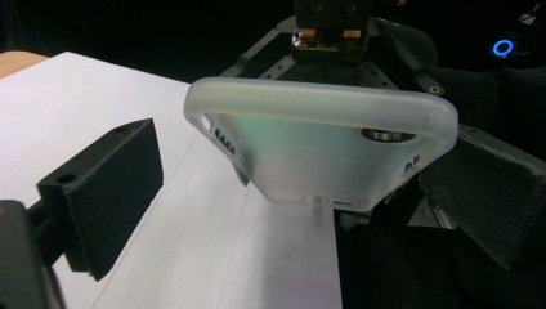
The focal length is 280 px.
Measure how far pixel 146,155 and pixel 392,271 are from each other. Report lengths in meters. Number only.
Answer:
0.300
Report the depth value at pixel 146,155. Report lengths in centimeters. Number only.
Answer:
8.4
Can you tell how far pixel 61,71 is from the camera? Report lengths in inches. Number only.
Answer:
18.0
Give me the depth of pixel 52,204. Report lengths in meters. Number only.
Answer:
0.057
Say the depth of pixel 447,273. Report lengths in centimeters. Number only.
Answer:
30.6
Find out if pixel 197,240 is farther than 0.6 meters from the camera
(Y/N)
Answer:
N
